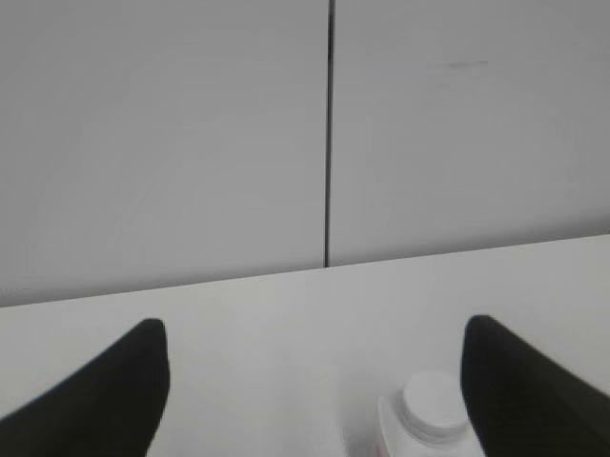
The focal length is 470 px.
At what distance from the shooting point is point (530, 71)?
499 millimetres

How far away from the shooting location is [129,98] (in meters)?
0.447

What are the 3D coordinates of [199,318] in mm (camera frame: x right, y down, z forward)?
(-112, 112, 498)

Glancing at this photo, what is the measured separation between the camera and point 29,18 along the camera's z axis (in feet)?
1.320

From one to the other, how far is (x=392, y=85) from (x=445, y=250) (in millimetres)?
234

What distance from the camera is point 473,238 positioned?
0.599 metres

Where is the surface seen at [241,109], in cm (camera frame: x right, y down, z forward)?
(-6.3, -10.3, 46.8)

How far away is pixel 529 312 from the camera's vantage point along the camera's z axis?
1.564 feet

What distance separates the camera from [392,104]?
49.3cm

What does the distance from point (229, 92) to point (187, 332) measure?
0.246 meters

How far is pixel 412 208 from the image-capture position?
56.4 cm

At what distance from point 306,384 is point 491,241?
0.324 meters

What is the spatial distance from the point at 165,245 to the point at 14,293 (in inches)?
7.02

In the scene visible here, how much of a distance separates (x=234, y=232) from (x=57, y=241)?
18.9 centimetres

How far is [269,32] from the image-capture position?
1.431ft

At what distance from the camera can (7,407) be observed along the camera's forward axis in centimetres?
41.8

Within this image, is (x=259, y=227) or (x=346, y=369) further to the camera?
(x=259, y=227)

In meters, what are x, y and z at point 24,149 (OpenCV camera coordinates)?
(-0.271, -0.061, 0.457)

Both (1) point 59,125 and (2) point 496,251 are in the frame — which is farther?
(2) point 496,251

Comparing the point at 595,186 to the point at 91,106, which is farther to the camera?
the point at 595,186

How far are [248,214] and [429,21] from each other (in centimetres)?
27.3
